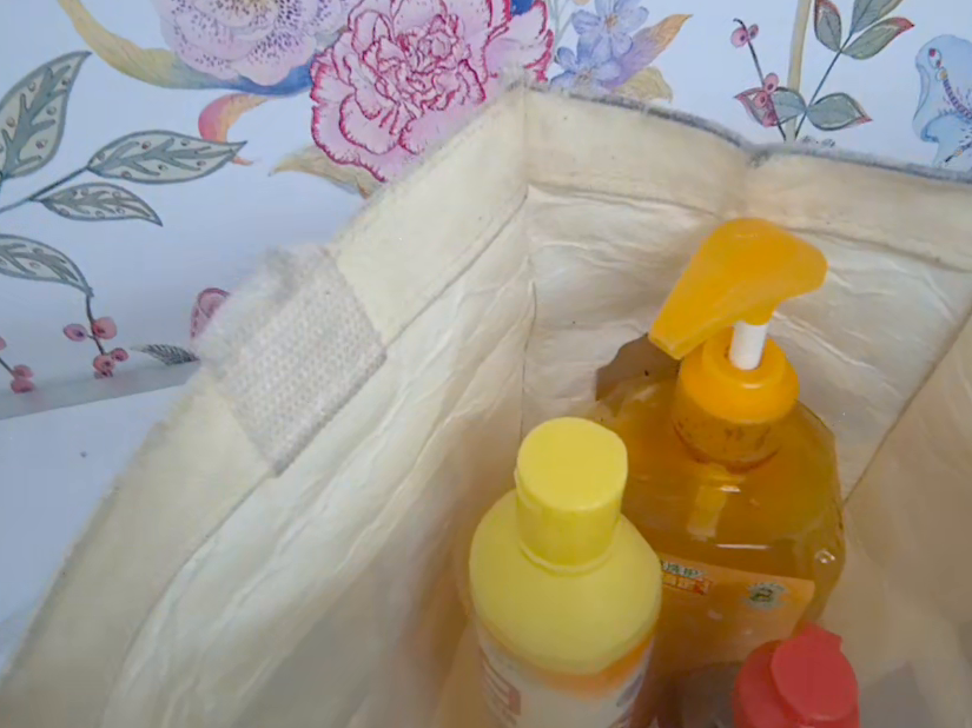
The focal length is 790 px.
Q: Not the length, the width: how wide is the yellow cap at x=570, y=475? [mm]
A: 25 mm
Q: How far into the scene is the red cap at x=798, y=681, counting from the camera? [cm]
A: 19.1 cm
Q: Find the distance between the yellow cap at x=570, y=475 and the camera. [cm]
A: 18.8 cm
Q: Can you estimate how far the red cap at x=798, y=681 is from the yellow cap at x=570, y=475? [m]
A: 0.072 m
